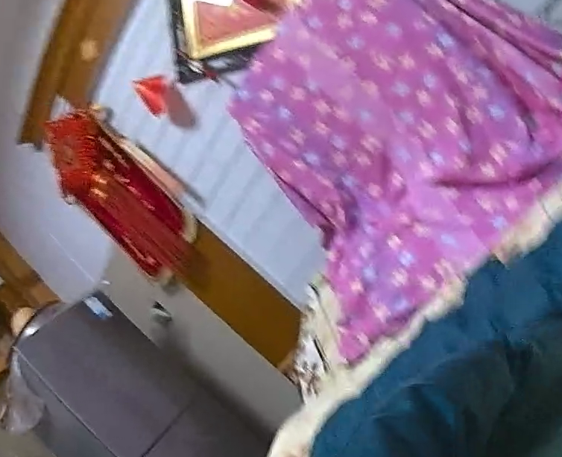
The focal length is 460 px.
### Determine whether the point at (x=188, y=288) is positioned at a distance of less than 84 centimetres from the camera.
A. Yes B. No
B

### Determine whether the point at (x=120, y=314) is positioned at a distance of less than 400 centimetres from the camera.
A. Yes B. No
A

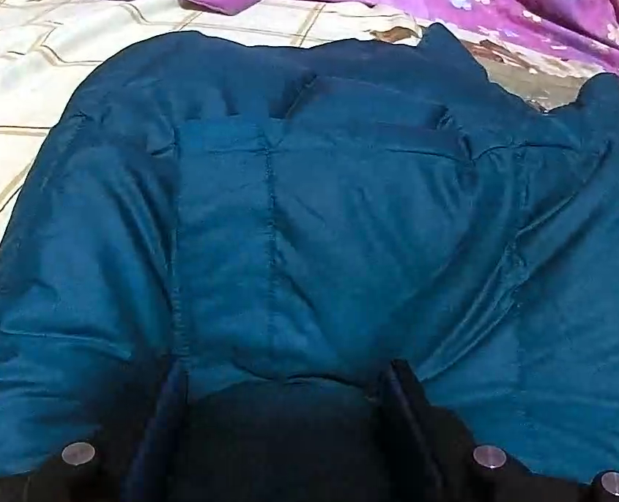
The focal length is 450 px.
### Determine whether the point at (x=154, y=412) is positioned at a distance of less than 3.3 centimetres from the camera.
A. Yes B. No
B

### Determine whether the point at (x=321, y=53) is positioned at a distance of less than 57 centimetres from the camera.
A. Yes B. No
A

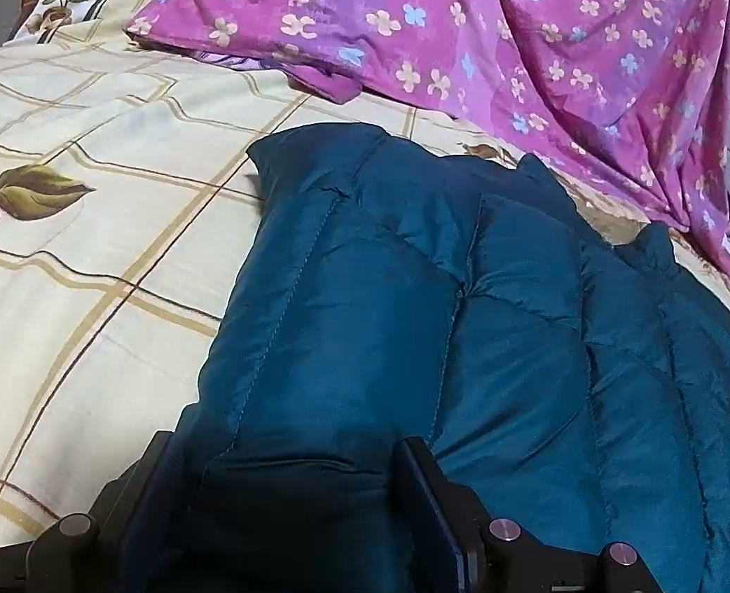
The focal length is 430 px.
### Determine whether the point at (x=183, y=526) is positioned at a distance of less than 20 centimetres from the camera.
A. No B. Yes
B

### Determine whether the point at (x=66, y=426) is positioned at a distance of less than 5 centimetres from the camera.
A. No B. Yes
A

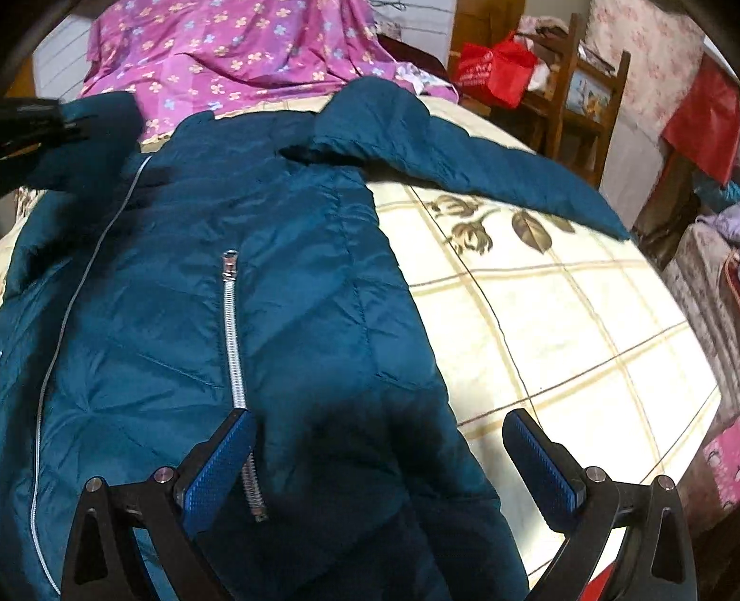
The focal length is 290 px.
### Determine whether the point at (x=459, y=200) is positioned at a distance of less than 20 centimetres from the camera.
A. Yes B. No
B

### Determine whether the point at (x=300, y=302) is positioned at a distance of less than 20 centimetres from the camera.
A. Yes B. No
A

